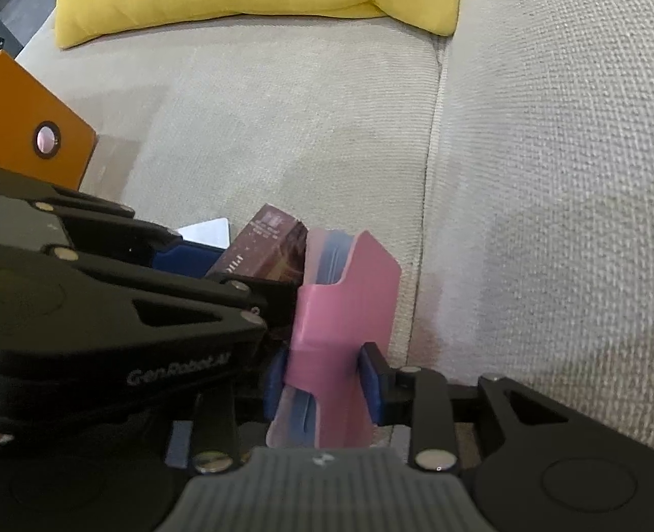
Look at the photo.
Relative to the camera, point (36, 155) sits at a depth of 172 millimeters.
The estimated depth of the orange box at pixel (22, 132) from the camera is 156 millimeters.
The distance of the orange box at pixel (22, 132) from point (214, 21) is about 166 millimeters.
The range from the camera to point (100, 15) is 246 millimeters.
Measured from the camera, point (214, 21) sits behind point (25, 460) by 204 millimeters.
